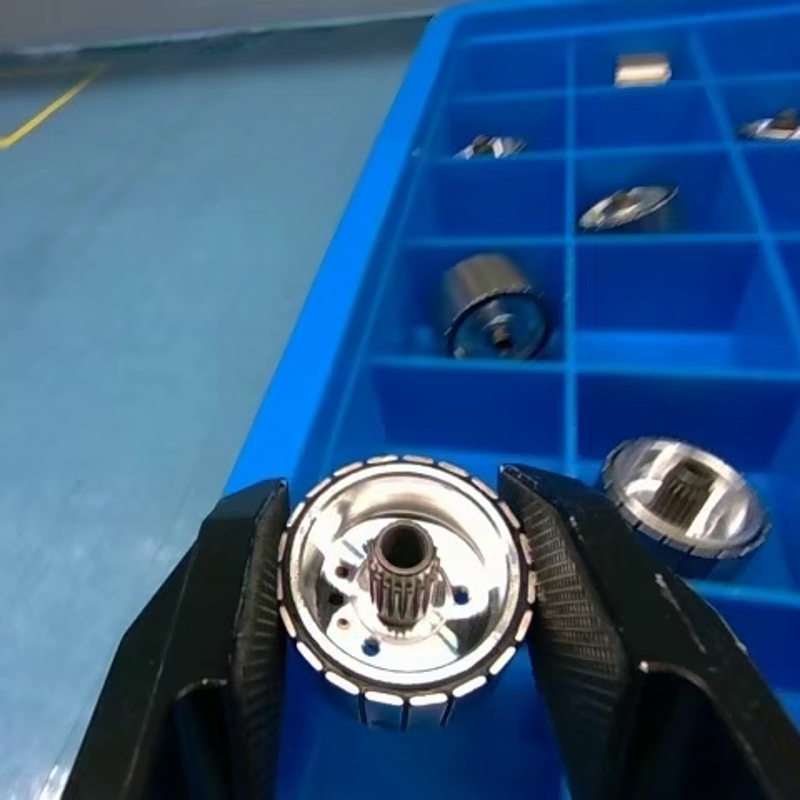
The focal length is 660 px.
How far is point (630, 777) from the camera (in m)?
0.067
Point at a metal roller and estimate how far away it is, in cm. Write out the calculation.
Position in the image: (407, 590)
Edges: (316, 486), (492, 677)
Apparent span = √((492 − 316)² + (677 − 486)²) = 260 px
Physical span ≈ 3.5 cm
Distance = focal length × physical span / apparent span = 660 × 3.5 / 260 = 8.9 cm
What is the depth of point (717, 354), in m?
0.194
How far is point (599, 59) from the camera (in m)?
0.278
